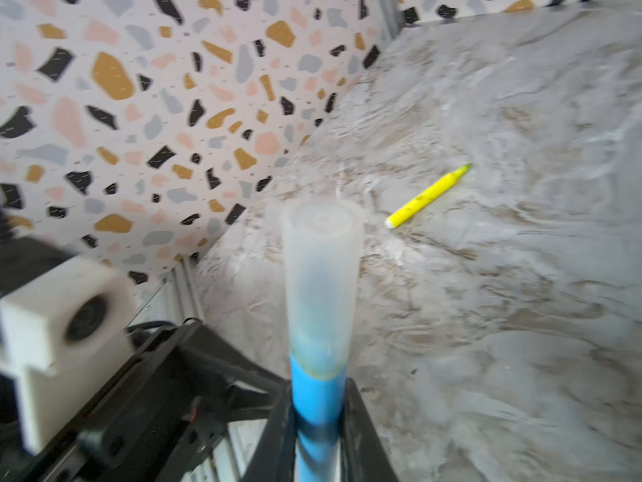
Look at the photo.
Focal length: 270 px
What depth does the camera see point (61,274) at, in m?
0.103

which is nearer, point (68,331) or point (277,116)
point (68,331)

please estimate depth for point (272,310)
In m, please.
0.406

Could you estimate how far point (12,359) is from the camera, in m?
0.098

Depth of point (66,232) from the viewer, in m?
0.512

